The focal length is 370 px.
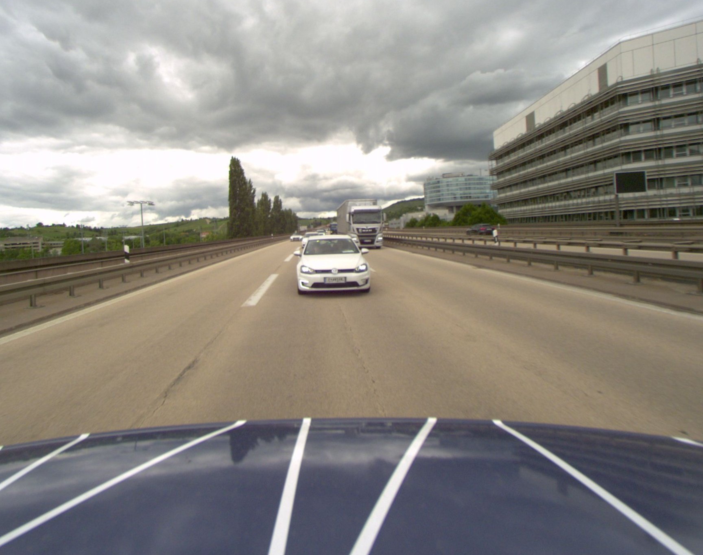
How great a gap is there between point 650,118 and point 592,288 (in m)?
62.5

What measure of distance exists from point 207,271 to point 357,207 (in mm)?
16127

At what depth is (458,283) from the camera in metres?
11.0

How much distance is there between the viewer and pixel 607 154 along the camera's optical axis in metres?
61.3

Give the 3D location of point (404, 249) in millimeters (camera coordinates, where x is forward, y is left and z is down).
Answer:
(26382, -3428, -2070)

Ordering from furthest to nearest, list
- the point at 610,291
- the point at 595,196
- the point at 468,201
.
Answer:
the point at 468,201 → the point at 595,196 → the point at 610,291

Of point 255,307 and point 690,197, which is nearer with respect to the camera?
point 255,307

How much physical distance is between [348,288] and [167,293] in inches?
208

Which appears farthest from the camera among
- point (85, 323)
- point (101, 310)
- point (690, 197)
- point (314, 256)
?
point (690, 197)

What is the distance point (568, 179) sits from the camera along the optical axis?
243ft

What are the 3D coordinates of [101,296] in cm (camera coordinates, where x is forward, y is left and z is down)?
(955, 691, 54)

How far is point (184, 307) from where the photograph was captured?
8389 millimetres

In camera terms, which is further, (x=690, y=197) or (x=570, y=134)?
(x=570, y=134)

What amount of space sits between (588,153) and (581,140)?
515 centimetres

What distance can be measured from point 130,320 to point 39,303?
11.9ft

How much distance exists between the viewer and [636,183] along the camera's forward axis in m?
28.7

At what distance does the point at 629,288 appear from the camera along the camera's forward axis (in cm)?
919

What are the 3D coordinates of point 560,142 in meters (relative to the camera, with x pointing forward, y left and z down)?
(74.93, -39.97, -26.57)

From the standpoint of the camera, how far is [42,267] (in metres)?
8.75

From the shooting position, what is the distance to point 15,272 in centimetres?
786

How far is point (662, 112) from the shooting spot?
180ft

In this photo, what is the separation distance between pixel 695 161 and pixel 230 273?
2607 inches

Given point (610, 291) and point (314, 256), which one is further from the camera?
point (314, 256)
